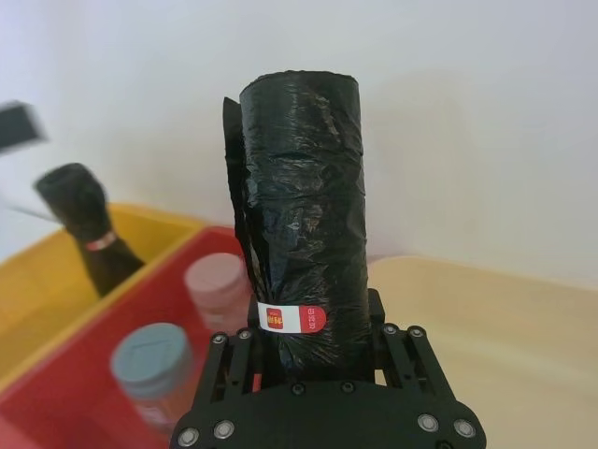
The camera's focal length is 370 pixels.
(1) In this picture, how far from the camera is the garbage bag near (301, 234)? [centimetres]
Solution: 12.4 cm, roughly.
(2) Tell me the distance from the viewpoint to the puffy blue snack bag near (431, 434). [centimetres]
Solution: I can't find the puffy blue snack bag in this picture.
